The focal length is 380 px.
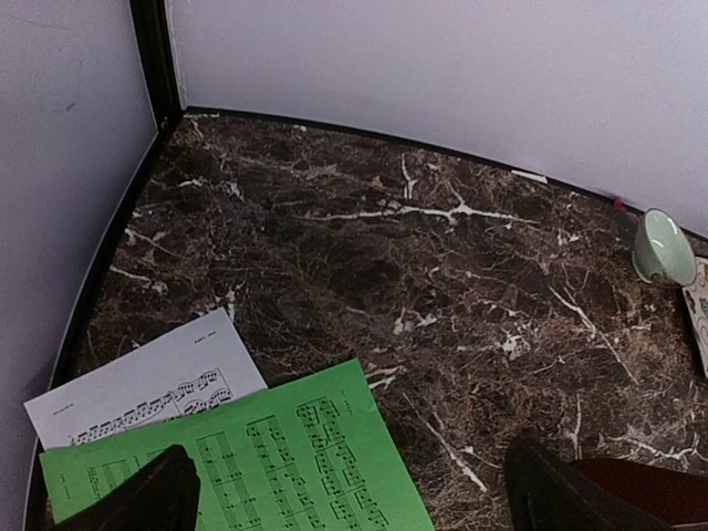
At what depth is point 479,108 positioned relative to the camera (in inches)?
16.71

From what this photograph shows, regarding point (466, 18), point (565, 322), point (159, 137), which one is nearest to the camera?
point (466, 18)

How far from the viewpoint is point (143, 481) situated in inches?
2.74

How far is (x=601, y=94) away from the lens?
364 mm

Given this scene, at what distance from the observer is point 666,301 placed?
0.409 metres

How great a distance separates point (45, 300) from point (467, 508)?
411mm

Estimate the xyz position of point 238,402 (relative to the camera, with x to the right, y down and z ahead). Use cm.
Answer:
(-8.5, 10.8, 28.2)

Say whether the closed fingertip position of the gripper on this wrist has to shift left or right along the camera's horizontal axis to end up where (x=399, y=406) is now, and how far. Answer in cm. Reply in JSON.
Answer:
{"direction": "right", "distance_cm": 4.4}

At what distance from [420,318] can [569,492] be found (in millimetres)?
284

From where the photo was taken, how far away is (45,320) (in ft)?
0.887

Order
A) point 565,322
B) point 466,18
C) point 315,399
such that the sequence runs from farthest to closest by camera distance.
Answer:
1. point 565,322
2. point 466,18
3. point 315,399

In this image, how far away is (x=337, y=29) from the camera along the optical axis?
360 millimetres

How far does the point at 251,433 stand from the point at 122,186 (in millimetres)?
320

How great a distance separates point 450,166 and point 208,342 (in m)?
0.342

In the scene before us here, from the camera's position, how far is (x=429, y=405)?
0.999ft

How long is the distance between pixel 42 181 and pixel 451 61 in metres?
0.432

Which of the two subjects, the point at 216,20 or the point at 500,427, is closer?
the point at 500,427

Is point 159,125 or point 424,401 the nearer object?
point 424,401

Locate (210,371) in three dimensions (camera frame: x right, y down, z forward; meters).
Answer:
(-0.110, 0.085, 0.290)

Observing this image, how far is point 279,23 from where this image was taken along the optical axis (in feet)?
1.176

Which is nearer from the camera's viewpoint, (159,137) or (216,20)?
(216,20)

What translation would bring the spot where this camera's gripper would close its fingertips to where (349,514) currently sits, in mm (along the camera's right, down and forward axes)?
(1, 137, 157)

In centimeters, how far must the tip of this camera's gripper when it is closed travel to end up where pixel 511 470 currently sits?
4.4

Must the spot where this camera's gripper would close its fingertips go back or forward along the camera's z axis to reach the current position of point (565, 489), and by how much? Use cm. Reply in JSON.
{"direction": "back", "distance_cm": 3.1}

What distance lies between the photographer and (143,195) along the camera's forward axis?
0.362 metres

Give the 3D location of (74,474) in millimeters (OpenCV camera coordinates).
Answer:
(-220, 169, 222)

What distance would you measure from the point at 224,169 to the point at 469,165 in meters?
0.299
